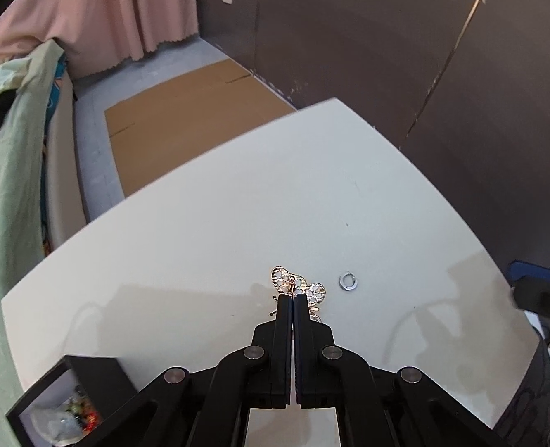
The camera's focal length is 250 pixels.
> please estimate depth for the white table near 213,238
Answer in millimetres. Answer in JSON.
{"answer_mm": 183}
> Which is nearer in depth, the gold butterfly brooch near 297,289 or the surface at 201,424? Answer in JSON.
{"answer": "surface at 201,424"}
> Is the surface at 189,295 located more distant from the camera compared to the surface at 471,146? Answer in JSON.
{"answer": false}
> What's farther from the viewpoint: the surface at 440,53 or the surface at 492,286? Answer in JSON.
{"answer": "surface at 440,53"}
